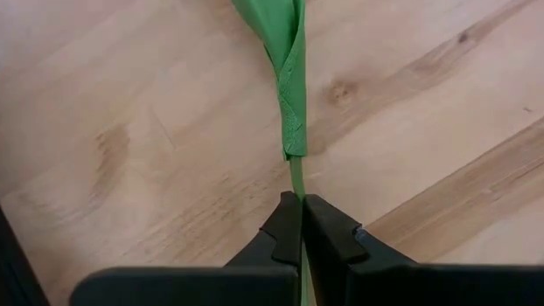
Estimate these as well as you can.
**Question:** i need the depth for pixel <180, 101>
Measure in millimetres. Tell me briefly.
**Answer:** Roughly 128 millimeters from the viewpoint.

**Question:** What's the distance from my viewpoint to pixel <130, 173>? Measure in millimetres. Tell me briefly.
**Answer:** 128 millimeters, roughly.

**Question:** Find the distance between pixel <275, 97> and the camera. Measure in millimetres. Answer in a sentence.
**Answer:** The camera is 124 millimeters from pixel <275, 97>.

**Question:** What's the length of the vector from pixel <180, 101> to pixel <275, 97>? Measure in millimetres. Tell me briefly.
**Answer:** Straight line: 43 millimeters.

**Question:** Now find how far pixel <41, 84> is from pixel <441, 68>. Measure in millimetres. Tell me briefly.
**Answer:** About 182 millimeters, straight-line.

**Question:** distance from camera to pixel <313, 86>? Measure in millimetres. Tell me briefly.
**Answer:** Around 123 millimeters.

